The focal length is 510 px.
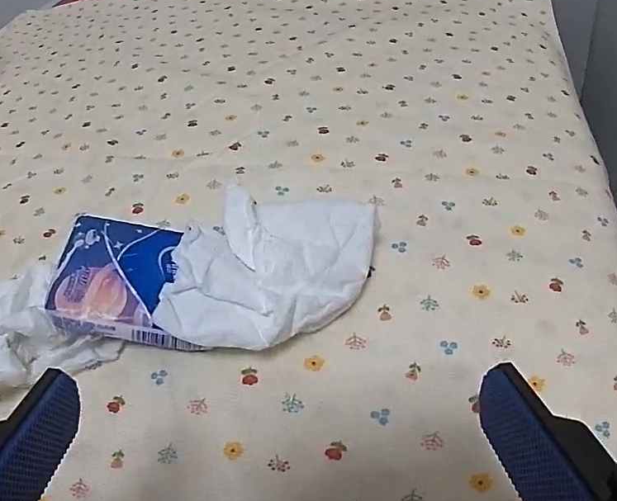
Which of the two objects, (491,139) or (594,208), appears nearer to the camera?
(594,208)

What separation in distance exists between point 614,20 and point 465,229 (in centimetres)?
44.6

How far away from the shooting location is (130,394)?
0.624 feet

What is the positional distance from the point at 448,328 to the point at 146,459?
0.427 ft

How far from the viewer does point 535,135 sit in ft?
0.975

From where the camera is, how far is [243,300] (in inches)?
7.65

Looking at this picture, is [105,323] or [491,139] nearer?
[105,323]

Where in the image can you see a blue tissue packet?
(111,278)

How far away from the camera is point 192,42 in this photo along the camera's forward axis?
0.435 m

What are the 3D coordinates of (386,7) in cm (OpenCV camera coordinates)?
(8.3, -24.6, 46.9)

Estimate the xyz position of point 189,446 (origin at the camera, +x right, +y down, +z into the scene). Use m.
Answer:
(-0.043, 0.073, 0.174)

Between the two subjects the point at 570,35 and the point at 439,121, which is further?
the point at 570,35

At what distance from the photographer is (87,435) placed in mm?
177

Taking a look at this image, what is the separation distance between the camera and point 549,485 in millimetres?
79

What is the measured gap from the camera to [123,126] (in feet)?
1.099

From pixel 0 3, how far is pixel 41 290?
1.299m

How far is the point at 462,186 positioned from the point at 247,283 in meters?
0.136

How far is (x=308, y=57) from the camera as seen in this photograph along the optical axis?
0.387 meters
